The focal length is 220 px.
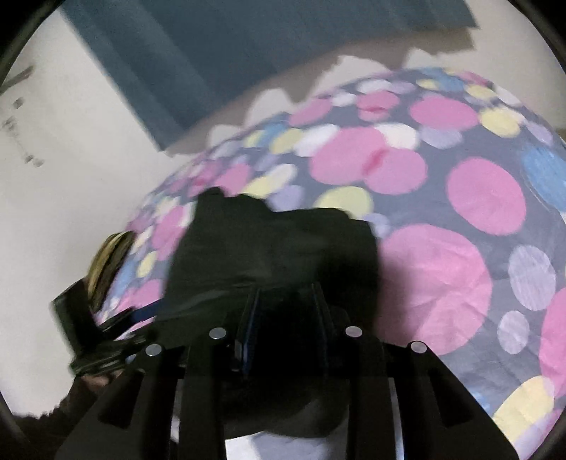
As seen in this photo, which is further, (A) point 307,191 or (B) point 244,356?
(A) point 307,191

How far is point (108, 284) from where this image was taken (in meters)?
0.67

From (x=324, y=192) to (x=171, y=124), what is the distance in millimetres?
745

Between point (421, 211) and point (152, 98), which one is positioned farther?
point (152, 98)

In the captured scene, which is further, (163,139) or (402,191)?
(163,139)

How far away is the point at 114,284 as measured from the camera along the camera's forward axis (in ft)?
2.16

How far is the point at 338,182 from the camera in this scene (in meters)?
0.34

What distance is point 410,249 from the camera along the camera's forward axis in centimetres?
21.5

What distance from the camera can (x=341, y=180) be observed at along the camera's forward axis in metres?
0.34

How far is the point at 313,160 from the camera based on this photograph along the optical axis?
1.358 ft

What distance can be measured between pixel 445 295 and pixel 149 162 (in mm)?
1248

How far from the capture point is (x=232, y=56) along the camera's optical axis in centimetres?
52.1

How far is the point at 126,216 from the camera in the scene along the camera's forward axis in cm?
116.9

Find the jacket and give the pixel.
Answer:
(276,247)

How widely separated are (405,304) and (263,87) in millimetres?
828

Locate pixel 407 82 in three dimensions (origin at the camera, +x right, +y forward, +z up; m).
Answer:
(0.346, 0.424, 0.447)

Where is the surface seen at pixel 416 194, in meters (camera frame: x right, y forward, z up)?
(0.174, 0.248, 0.060)

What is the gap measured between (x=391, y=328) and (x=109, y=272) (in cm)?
98.6
